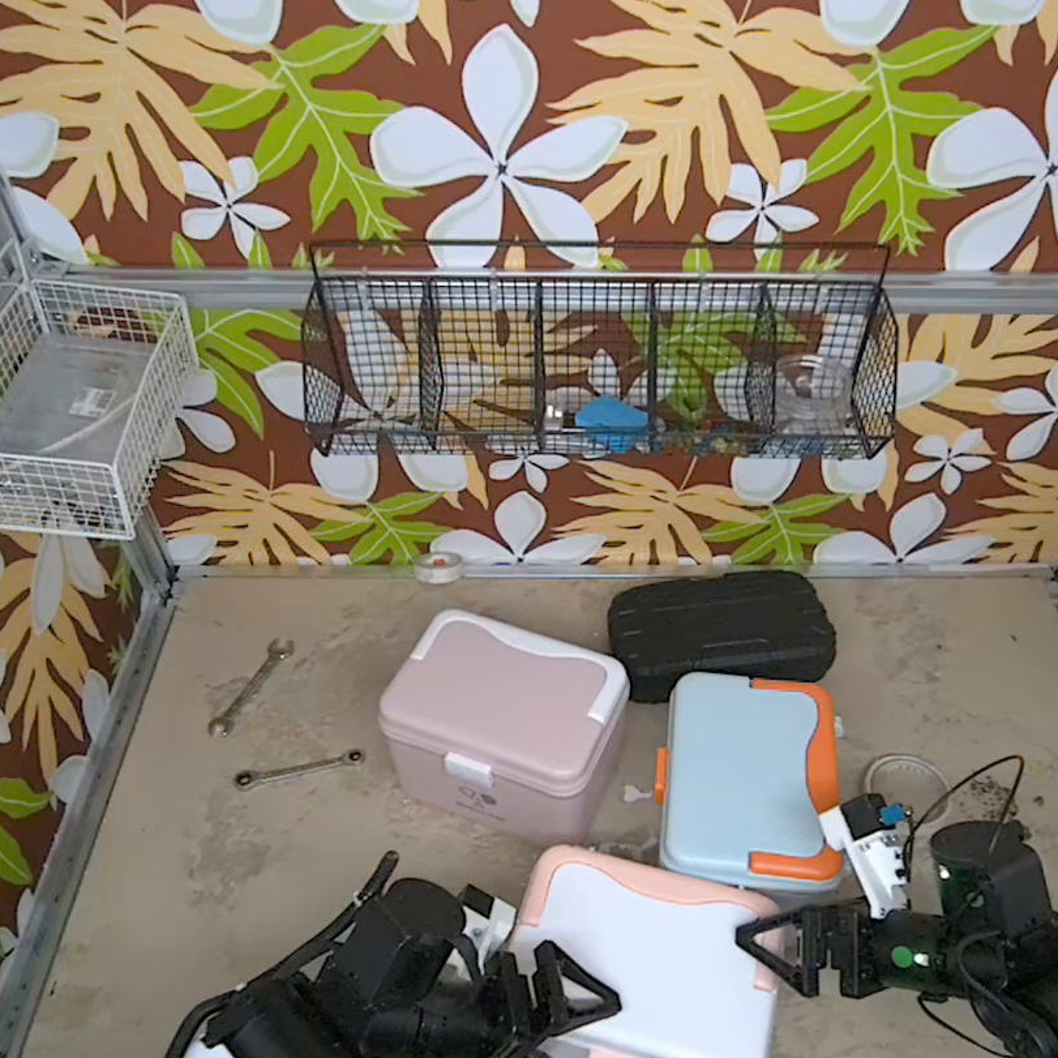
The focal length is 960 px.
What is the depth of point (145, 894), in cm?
97.7
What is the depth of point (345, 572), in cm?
125.9
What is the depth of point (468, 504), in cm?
119.9
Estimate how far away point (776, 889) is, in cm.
81.0
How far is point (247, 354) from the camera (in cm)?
102.7
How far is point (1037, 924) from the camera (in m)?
0.628
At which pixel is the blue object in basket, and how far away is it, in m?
(615, 424), 0.960 m
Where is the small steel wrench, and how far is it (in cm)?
(244, 782), 103.2 cm
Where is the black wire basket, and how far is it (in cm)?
(791, 348), 98.9 cm
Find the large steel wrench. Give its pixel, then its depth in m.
(218, 725), 1.085 m
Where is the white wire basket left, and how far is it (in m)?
(54, 407), 0.872 m
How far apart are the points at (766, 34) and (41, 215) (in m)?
0.682
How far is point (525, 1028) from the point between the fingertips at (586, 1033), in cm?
10.3
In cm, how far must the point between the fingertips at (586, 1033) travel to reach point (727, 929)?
13.8
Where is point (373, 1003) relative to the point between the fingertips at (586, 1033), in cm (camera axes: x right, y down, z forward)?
-13.6, -7.4, -14.4
